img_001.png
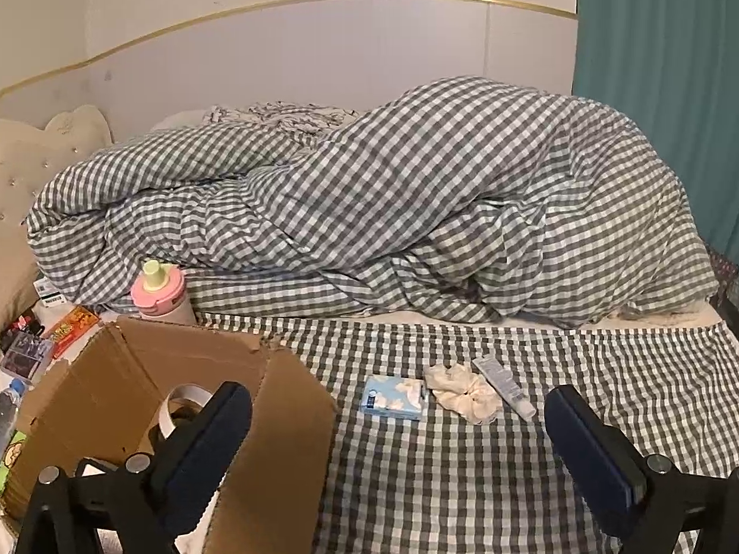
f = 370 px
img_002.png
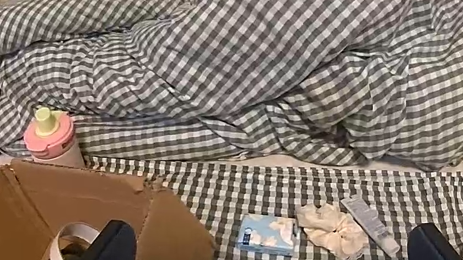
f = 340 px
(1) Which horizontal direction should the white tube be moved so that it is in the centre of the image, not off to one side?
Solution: Left.
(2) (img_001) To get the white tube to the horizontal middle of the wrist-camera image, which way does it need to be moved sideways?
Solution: Left.
